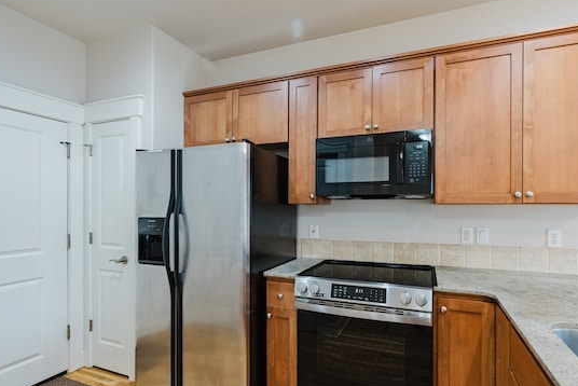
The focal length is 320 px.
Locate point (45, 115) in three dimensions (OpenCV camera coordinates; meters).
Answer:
(-1.83, -0.58, 2.51)

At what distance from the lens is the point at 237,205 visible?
1.94 m

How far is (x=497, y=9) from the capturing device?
219cm

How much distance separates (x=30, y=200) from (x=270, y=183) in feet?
5.88

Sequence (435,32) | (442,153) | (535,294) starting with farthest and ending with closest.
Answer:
(435,32) → (442,153) → (535,294)

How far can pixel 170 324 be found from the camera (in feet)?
6.92

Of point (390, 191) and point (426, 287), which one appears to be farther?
point (390, 191)

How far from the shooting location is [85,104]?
278 centimetres

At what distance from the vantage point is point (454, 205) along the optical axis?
2.22 meters

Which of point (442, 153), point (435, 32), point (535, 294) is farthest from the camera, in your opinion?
point (435, 32)

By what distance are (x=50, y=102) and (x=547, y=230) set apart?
3634 mm

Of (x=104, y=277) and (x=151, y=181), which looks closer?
(x=151, y=181)

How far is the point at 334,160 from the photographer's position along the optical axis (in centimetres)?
221

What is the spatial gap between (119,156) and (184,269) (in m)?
1.17

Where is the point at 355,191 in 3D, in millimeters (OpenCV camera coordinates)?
(444, -8, 2125)

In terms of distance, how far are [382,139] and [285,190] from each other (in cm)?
80

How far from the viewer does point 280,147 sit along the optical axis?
2.57m

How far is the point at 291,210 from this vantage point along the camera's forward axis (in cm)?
258

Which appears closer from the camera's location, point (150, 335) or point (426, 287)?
point (426, 287)

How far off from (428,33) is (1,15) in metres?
3.03

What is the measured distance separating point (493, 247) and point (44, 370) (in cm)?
340

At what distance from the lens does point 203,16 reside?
2.46 m

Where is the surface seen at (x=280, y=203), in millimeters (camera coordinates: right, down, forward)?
(-57, 79, 2381)
